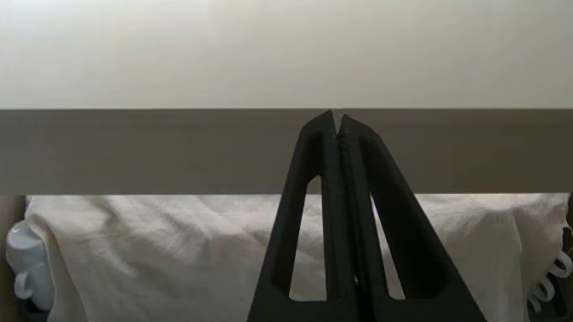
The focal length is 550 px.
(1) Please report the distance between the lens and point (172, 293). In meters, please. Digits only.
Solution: 0.767
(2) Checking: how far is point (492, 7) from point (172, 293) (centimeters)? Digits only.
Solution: 54.3
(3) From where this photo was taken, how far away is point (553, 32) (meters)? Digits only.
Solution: 0.484
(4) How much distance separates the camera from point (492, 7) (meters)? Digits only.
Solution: 0.517
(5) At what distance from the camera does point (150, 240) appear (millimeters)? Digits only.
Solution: 742
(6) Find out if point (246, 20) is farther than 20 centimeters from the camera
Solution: yes
